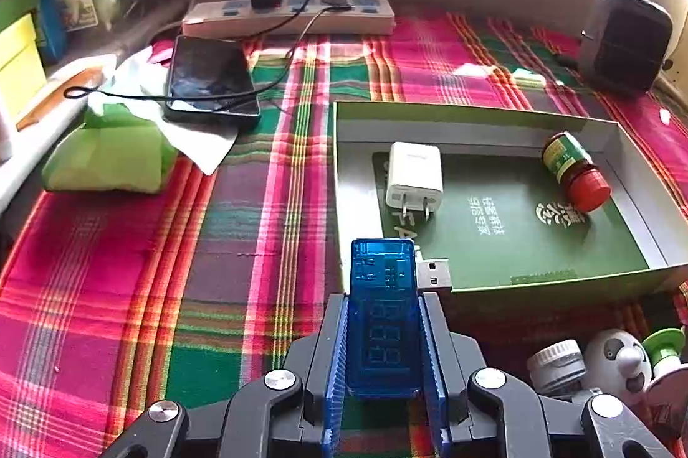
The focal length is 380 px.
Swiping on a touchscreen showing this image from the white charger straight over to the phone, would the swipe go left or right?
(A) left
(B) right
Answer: (A) left
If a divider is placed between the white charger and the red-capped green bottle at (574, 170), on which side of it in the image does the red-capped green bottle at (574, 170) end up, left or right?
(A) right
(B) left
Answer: (A) right
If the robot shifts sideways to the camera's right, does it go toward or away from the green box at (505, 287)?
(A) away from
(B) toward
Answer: (B) toward
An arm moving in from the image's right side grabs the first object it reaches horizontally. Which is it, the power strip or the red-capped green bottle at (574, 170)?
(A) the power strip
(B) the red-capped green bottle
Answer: (B) the red-capped green bottle
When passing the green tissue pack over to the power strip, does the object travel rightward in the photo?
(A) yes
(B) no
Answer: (A) yes
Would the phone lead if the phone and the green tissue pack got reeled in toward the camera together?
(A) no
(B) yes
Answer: (A) no
